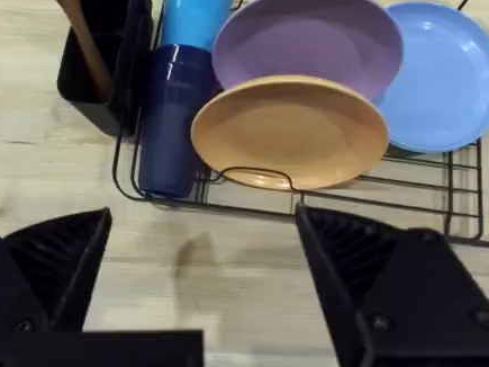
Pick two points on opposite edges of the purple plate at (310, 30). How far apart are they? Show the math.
Physical size ≈ 16.1 cm
Edge pixels: (220, 32), (401, 46)
Size in the image = √((401 - 220)² + (46 - 32)²) = 182 px
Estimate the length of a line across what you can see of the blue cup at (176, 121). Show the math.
Physical size ≈ 15.0 cm
Edge pixels: (165, 195), (189, 47)
Size in the image = √((189 - 165)² + (195 - 47)²) = 150 px
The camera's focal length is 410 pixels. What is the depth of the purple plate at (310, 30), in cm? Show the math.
Distance from the camera = focal length × physical size / size in the image = 410 × 16.1 / 182 = 36.3 cm
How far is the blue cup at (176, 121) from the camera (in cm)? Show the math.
Distance from the camera = focal length × physical size / size in the image = 410 × 15.0 / 150 = 41.0 cm
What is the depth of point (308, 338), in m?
0.431
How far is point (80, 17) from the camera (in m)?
0.373
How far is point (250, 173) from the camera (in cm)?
44.2
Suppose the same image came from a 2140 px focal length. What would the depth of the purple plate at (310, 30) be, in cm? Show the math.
Distance from the camera = focal length × physical size / size in the image = 2140 × 16.1 / 182 = 189.3 cm
